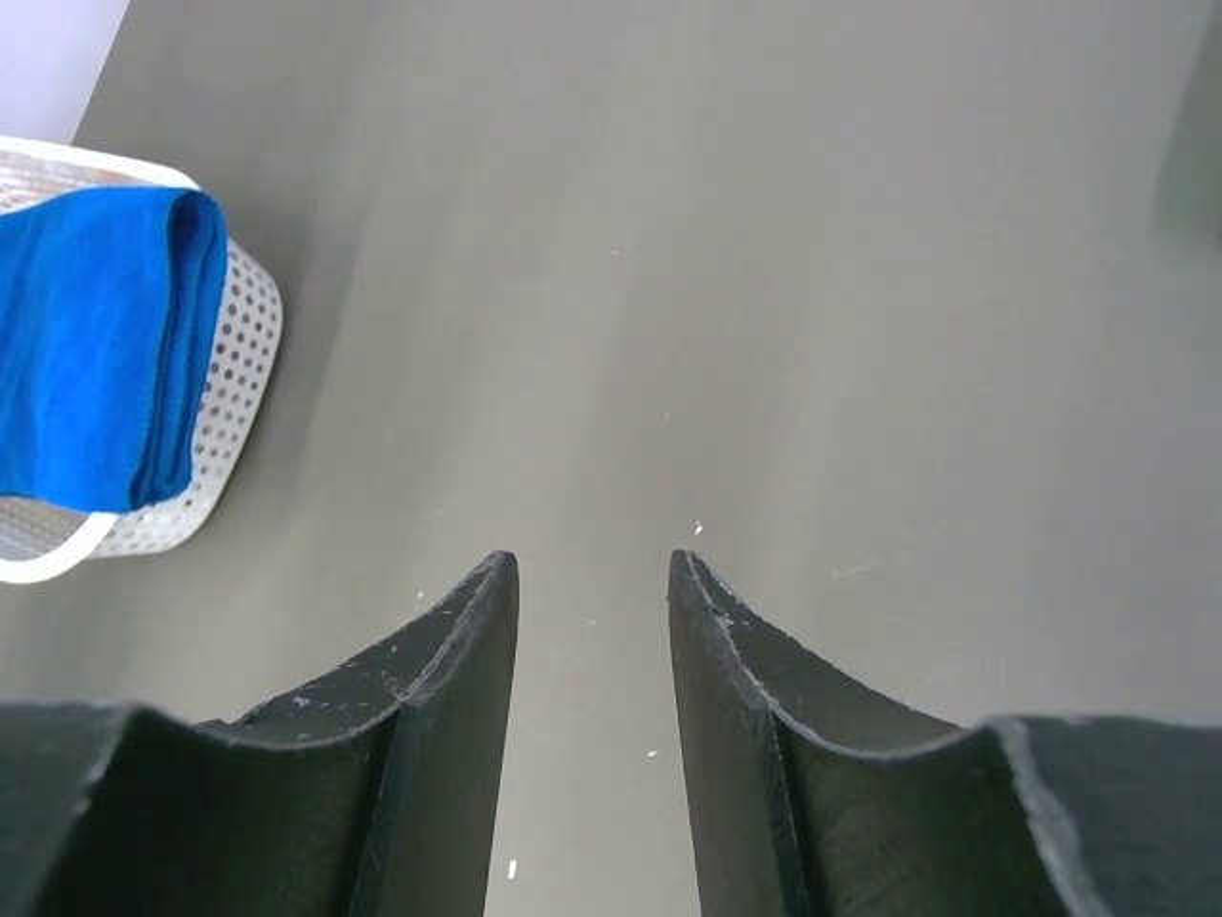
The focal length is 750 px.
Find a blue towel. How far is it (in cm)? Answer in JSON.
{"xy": [111, 272], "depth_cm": 40.0}
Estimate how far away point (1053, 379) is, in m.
0.323
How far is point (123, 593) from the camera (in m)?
0.482
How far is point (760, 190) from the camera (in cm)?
38.9
